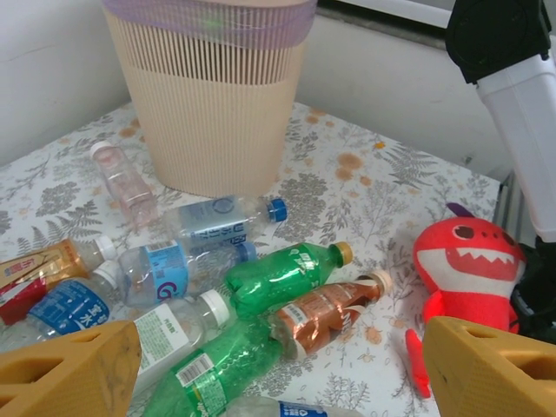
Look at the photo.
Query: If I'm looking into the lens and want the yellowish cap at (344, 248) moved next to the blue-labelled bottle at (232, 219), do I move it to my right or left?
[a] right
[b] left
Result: [a] right
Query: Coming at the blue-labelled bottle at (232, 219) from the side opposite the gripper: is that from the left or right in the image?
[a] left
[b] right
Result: [a] left
